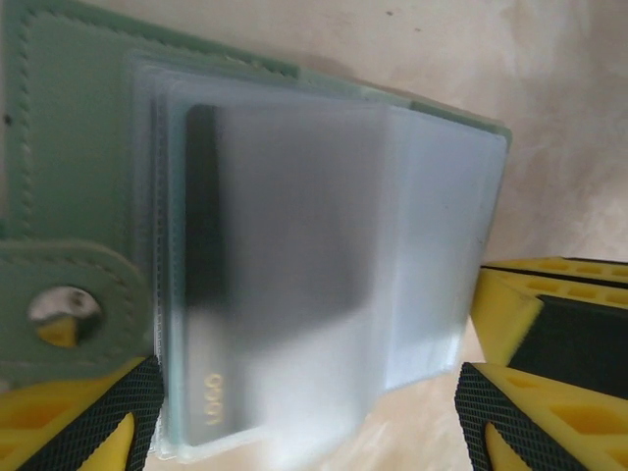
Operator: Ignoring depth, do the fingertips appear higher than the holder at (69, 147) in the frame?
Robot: no
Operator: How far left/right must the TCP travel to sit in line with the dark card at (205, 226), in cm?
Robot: left by 2.4
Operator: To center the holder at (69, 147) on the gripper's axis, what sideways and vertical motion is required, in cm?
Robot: left by 4.8; up by 5.5
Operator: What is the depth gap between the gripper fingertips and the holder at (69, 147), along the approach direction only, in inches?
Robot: 0.3
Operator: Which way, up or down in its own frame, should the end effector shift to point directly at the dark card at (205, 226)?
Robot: up
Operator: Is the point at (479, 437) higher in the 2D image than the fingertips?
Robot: no
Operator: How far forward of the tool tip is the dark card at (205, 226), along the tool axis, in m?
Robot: 0.012
